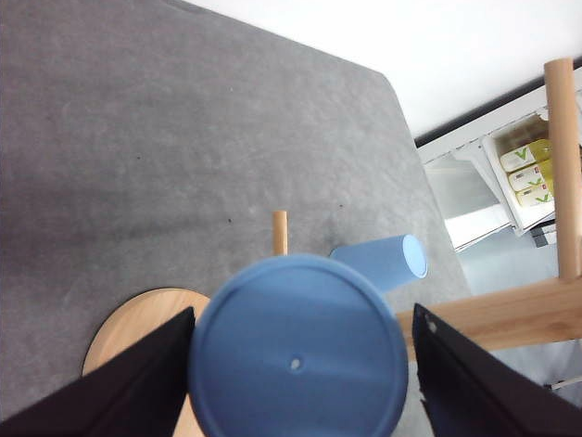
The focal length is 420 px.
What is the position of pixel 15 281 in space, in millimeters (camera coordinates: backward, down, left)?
(-307, 45, 196)

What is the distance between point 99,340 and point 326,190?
0.38 metres

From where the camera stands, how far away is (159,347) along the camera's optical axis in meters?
0.10

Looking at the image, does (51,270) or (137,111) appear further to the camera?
(137,111)

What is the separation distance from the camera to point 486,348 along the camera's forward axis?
18.5 cm

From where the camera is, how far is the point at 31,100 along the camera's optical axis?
0.36 metres

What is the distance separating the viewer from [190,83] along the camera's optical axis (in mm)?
497

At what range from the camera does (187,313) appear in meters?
0.12

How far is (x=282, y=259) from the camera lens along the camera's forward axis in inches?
4.37

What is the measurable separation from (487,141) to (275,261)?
162.2 centimetres

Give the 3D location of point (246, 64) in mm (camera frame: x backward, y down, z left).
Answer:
(-586, -213, 61)

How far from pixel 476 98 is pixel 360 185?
2.689 feet

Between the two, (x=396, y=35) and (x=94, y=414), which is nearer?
(x=94, y=414)

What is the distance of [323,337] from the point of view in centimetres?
10.5

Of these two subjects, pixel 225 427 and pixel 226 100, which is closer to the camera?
pixel 225 427

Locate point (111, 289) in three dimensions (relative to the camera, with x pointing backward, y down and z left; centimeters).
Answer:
(-35.3, 5.8, 14.7)

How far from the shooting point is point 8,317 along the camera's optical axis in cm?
29.7

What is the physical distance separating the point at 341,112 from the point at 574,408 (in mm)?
701

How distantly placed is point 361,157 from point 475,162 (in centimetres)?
103.0

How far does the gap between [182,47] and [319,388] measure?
49.0 cm

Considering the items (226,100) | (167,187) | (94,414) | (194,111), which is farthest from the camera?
(226,100)

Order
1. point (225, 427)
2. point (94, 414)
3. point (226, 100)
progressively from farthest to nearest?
point (226, 100), point (225, 427), point (94, 414)

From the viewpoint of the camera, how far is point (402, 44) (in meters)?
0.84
